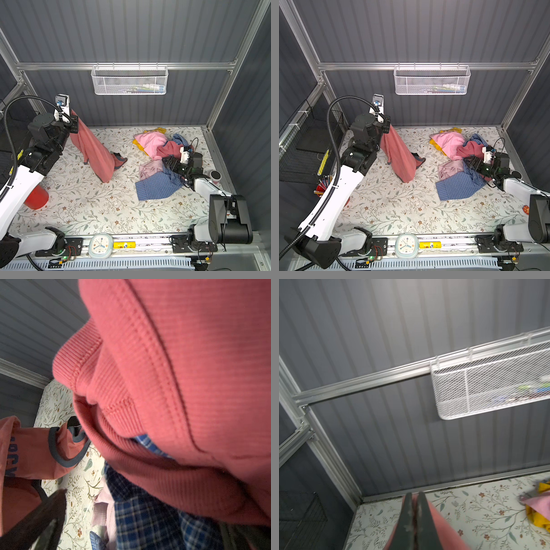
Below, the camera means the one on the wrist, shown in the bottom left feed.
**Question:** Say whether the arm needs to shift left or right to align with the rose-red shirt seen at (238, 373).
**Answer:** right

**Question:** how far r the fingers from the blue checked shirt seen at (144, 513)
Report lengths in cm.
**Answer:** 1.2cm

